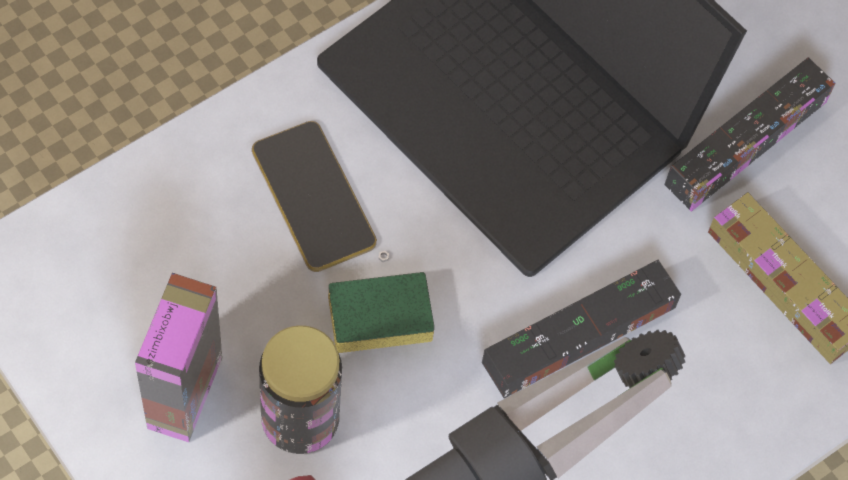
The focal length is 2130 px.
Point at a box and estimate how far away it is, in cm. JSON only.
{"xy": [784, 274], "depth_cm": 208.2}
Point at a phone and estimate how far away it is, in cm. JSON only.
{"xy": [314, 196], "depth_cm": 212.2}
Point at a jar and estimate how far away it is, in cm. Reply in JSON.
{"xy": [300, 389], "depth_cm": 188.1}
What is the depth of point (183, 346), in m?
1.87
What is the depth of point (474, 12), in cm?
221.7
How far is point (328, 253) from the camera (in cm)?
209.7
